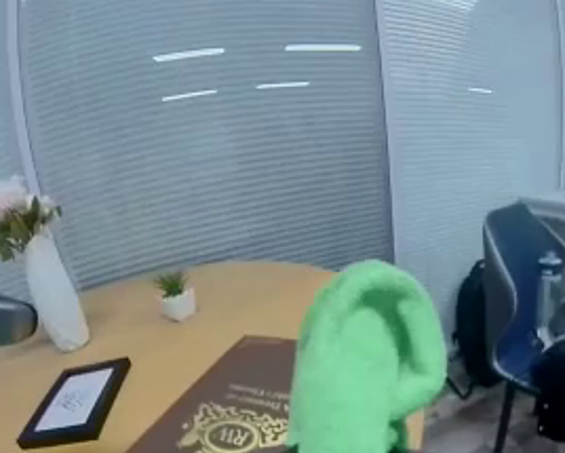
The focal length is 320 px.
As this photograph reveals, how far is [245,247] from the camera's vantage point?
101.4 cm

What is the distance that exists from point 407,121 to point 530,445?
1264 mm

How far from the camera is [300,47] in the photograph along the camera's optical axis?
37.75 inches

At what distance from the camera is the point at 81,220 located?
892mm

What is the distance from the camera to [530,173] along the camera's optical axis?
1.279 m

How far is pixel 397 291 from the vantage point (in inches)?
4.06

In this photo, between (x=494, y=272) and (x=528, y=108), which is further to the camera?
(x=528, y=108)

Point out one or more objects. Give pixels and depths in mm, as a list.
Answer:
- cloth [342,445]: 79 mm

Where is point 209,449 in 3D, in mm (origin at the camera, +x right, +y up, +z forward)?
(-62, -162, 204)

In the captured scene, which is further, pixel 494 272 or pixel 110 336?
pixel 494 272

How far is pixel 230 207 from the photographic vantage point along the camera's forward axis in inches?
38.90

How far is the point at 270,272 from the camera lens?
0.736 meters

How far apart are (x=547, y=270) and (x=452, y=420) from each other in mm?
709

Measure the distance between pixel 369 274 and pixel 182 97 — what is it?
94.6 centimetres

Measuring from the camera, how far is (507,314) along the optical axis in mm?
589

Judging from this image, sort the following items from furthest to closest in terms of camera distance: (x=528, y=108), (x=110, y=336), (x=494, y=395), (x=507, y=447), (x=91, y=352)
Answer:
(x=528, y=108), (x=494, y=395), (x=507, y=447), (x=110, y=336), (x=91, y=352)

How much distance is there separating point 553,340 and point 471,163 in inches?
30.85

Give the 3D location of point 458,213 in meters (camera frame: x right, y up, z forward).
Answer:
(0.720, 0.074, 1.198)
